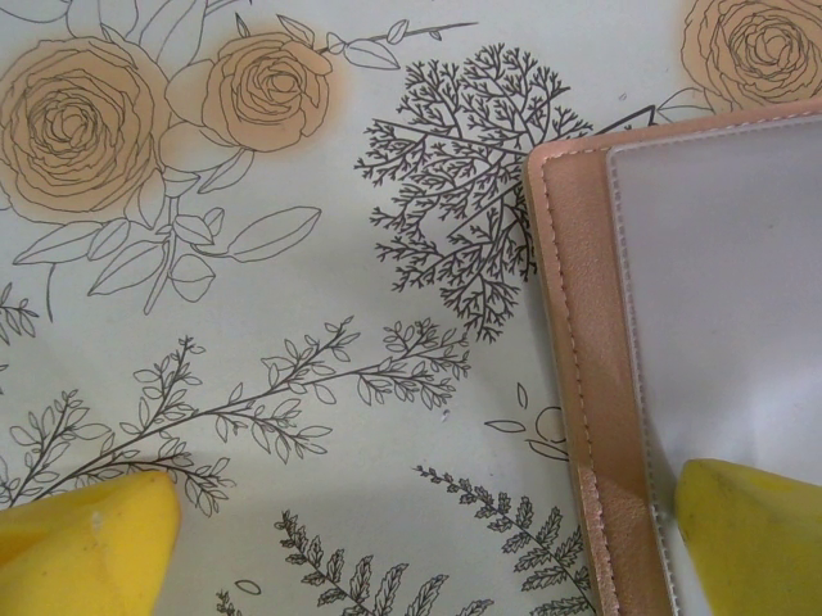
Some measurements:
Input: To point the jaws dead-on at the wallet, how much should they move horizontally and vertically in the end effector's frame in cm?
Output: right: 4.9, up: 4.3
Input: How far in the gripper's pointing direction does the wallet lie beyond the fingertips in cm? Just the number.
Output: 2.4
